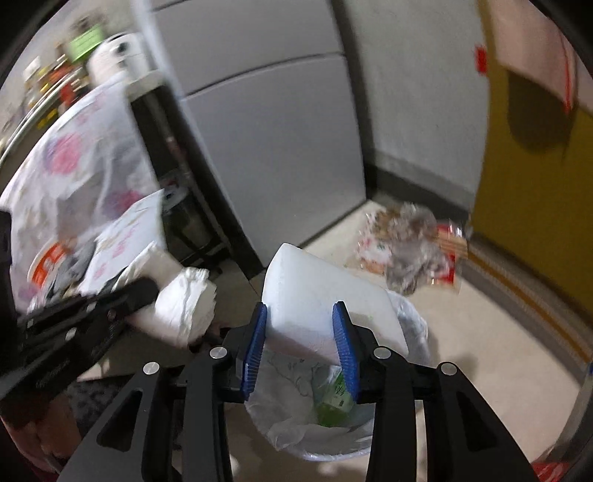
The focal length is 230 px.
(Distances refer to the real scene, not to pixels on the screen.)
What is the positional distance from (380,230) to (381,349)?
26.82 inches

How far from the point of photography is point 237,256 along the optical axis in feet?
2.704

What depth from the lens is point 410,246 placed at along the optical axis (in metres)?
0.585

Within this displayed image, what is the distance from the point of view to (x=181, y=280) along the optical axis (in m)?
0.129

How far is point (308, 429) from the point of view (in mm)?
264

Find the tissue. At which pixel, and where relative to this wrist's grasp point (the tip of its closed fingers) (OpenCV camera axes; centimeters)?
[181, 307], offset (-6.8, -0.5, -1.4)

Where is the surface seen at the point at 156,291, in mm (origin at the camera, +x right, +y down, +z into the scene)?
(-90, 24, 124)

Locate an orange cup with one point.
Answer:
(46,265)

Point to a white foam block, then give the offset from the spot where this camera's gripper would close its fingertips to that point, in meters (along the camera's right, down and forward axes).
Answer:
(318, 296), offset (0.011, -0.011, 0.001)

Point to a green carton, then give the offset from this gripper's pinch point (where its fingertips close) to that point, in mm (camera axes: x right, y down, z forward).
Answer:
(333,398), offset (72, 270, 278)

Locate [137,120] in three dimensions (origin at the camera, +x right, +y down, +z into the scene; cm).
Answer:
(-44.4, -36.4, 43.3)

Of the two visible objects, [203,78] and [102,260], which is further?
[203,78]

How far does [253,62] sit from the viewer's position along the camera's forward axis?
398mm

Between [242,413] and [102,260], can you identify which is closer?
[102,260]

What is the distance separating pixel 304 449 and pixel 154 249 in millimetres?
286

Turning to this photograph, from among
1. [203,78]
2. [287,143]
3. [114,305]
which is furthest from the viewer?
[287,143]

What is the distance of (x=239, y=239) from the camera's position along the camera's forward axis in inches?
29.18

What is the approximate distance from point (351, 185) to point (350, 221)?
140 mm

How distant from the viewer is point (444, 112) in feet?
1.515

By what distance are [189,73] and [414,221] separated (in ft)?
2.340

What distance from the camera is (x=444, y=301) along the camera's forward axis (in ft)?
1.793
